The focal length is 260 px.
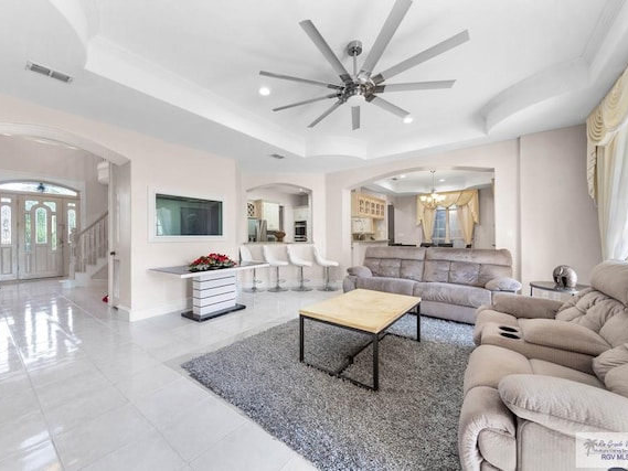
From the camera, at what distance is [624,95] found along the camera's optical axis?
7.65ft

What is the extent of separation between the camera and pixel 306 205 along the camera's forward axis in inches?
350

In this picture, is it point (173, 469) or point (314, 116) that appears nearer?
point (173, 469)

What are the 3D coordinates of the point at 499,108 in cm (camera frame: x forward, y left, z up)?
(336, -232, 159)

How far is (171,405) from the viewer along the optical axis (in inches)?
69.0

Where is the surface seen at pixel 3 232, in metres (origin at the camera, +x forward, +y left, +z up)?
(5.93, 7.38, 0.08)

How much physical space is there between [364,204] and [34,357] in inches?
268

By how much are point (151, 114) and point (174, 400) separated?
2987mm

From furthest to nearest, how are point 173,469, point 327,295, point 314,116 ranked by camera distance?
1. point 327,295
2. point 314,116
3. point 173,469

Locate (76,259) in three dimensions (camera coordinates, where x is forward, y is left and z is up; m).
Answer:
(5.93, 5.59, -0.57)

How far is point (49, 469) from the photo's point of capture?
1.26 m

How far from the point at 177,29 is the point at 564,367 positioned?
11.7 feet

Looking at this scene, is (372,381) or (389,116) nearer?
(372,381)

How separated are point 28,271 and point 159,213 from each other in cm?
558

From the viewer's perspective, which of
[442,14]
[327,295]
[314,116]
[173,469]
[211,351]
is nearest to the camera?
[173,469]

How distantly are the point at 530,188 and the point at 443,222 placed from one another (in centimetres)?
511

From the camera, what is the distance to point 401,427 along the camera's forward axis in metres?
1.57

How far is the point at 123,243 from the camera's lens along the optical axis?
12.1 ft

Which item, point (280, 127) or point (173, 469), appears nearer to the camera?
point (173, 469)

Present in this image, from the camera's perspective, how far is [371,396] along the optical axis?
1858 mm

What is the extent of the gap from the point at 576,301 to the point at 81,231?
940cm

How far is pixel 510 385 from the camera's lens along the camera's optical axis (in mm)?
1002

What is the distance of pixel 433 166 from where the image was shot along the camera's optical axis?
15.8 ft
